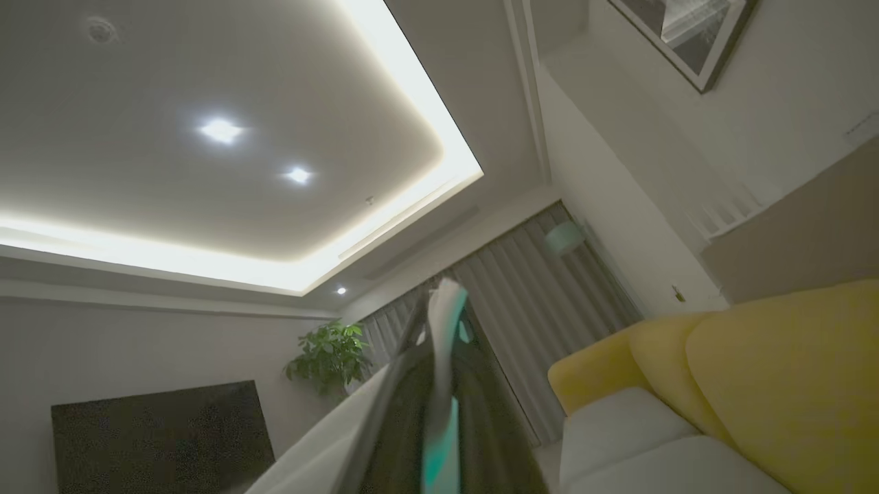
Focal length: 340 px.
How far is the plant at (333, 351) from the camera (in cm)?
314.5
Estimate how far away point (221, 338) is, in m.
2.581
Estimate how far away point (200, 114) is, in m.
1.601
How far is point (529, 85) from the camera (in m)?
2.122
